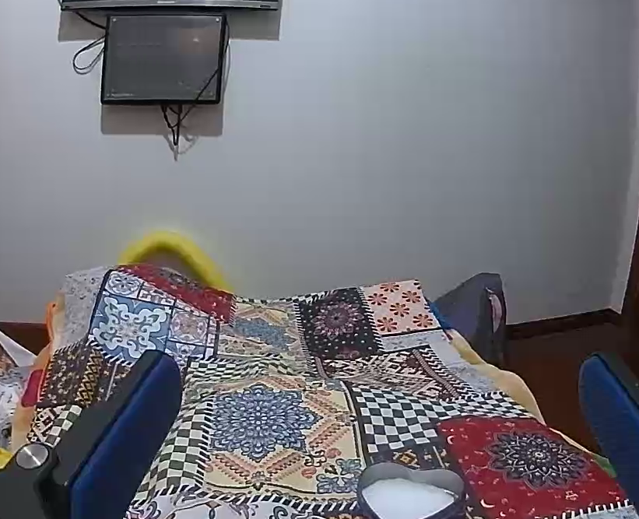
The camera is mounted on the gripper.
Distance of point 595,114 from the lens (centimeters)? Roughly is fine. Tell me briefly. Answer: The depth is 179 centimetres.
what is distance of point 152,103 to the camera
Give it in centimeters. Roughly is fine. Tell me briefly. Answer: Looks like 139 centimetres.
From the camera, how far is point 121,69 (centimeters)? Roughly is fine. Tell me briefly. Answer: Point 121,69 sits about 132 centimetres away.
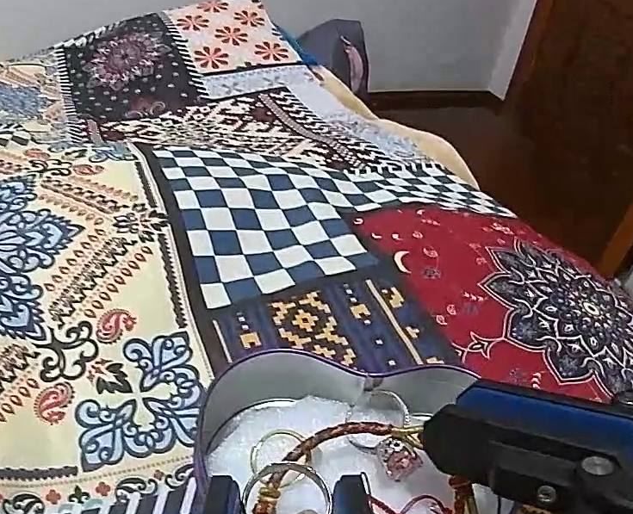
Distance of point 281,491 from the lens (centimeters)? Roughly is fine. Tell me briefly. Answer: The depth is 14 centimetres.
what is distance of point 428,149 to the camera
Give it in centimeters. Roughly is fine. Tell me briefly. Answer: Looks like 50 centimetres.
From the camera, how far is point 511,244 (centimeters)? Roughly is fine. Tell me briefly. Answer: Point 511,244 sits about 29 centimetres away.
